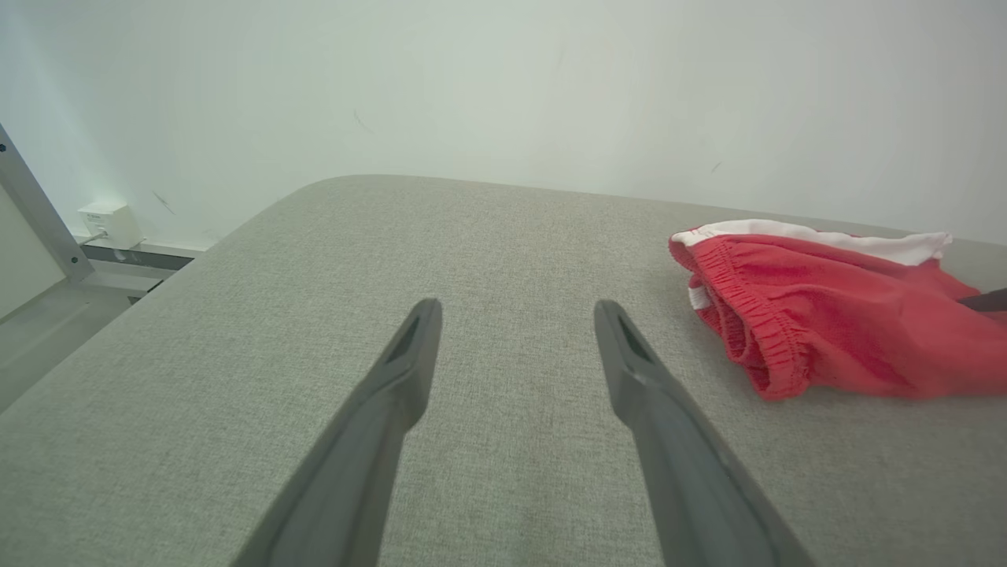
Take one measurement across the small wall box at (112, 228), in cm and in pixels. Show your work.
Physical span ≈ 10.6 cm
Edge pixels: (100, 202), (122, 248)
Span in the image = √((122 - 100)² + (248 - 202)²) = 51 px
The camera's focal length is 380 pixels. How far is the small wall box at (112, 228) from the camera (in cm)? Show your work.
Depth = focal length × physical span / span in the image = 380 × 10.6 / 51 = 79.0 cm
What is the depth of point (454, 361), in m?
0.23
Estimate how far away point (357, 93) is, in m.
0.60
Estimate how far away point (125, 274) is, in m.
0.78
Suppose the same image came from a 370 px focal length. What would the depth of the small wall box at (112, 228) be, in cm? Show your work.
Depth = focal length × physical span / span in the image = 370 × 10.6 / 51 = 76.9 cm
